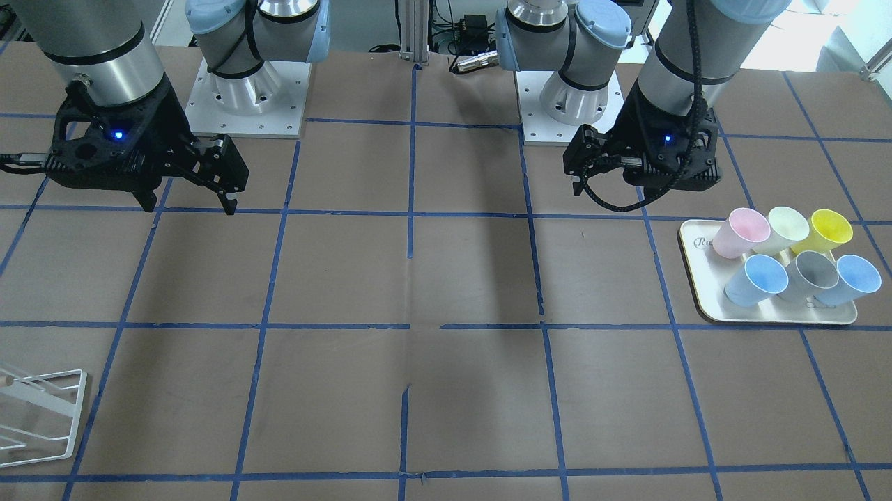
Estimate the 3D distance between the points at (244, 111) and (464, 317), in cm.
66.1
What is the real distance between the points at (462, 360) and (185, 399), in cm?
44.9
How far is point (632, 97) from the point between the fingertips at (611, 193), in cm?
15.6
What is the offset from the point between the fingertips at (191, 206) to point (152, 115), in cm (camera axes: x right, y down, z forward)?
3.9, -6.5, -13.9
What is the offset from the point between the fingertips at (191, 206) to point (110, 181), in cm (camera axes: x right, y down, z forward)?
2.1, -0.3, -16.7
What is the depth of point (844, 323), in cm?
89.1
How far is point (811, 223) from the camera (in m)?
0.909
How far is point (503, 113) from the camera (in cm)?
112.5
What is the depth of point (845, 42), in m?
2.472
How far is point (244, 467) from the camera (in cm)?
73.0
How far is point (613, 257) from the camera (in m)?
0.945
